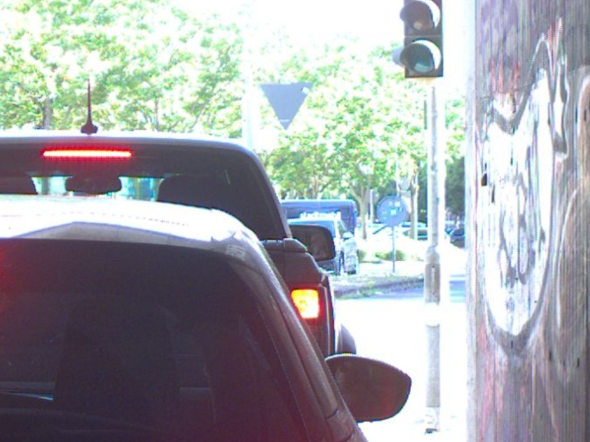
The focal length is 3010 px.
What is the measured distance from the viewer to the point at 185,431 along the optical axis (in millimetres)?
4607

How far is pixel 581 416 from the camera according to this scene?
12.8 metres

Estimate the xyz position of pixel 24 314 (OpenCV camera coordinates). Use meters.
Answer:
(-0.44, 0.15, 4.83)

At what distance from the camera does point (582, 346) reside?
12.8 meters

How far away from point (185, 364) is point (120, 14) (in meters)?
73.0

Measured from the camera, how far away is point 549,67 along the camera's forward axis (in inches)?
543

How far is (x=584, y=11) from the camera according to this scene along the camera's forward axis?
41.9ft

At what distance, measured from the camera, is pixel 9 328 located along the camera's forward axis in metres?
4.94

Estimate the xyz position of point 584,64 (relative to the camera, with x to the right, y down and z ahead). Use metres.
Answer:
(1.22, -0.66, 12.77)

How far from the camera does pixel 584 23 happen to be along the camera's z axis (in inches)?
501

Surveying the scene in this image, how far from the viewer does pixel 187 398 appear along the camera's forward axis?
4619 millimetres

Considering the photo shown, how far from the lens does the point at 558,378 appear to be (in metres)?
13.5

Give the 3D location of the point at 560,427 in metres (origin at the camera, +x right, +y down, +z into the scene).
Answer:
(1.19, 0.92, 13.51)
